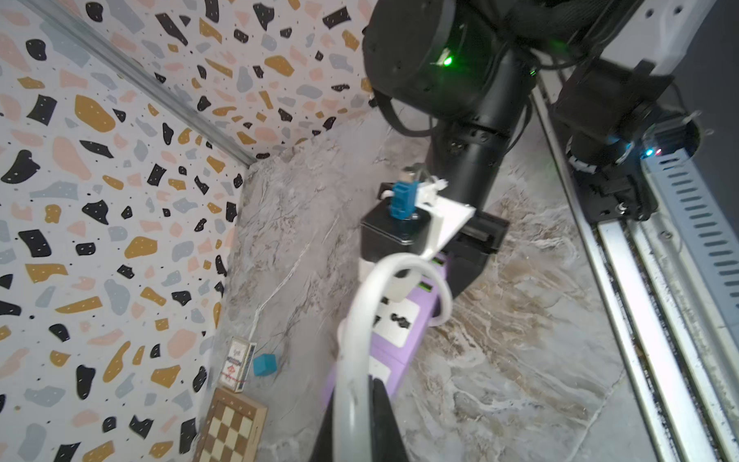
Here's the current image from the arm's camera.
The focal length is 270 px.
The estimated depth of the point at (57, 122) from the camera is 47.5 centimetres.
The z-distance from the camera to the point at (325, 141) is 69.3 centimetres.
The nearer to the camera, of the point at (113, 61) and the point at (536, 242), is the point at (536, 242).
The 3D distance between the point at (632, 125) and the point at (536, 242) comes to 16.5 centimetres.
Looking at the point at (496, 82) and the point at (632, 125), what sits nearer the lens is the point at (496, 82).
